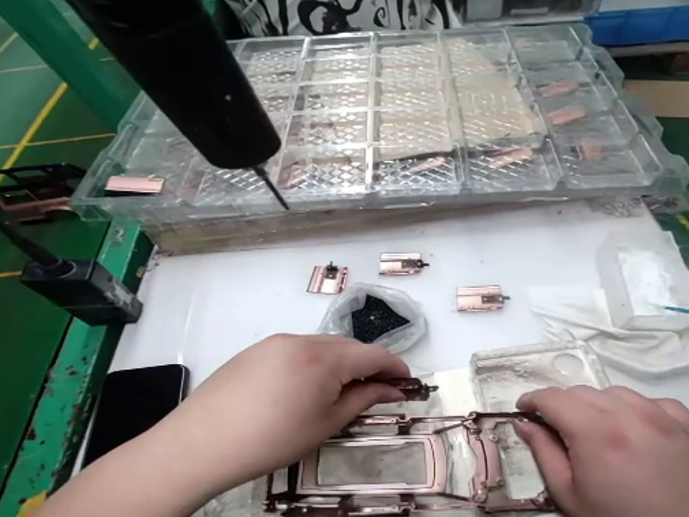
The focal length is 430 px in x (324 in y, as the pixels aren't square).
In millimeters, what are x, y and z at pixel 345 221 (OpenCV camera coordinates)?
(5, -58, 558)

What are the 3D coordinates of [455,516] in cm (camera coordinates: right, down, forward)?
(7.9, 24.8, 27.3)

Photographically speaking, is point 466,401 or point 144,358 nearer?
point 466,401

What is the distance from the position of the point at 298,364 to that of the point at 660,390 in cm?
31.8

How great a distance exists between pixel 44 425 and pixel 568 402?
1.511ft

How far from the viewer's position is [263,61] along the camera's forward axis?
649mm

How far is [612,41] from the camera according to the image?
5.813 ft

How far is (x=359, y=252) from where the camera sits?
49.8cm

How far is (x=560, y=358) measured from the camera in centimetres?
30.1

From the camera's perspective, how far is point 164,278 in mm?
530

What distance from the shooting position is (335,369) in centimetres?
23.4

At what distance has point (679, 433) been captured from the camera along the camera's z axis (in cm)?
19.4

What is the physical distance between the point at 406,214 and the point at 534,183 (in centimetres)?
17.5

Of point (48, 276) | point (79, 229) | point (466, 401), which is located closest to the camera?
point (466, 401)

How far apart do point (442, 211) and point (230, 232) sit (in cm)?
24.8

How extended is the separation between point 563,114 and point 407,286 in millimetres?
315

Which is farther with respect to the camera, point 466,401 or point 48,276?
point 48,276

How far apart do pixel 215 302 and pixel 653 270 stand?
45.4 cm

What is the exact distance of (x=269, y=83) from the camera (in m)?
0.609

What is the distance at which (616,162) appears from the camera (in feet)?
1.342

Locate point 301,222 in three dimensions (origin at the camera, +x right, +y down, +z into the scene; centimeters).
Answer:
(-4.6, -5.2, 51.7)

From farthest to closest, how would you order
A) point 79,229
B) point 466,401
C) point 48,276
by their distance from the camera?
1. point 79,229
2. point 48,276
3. point 466,401
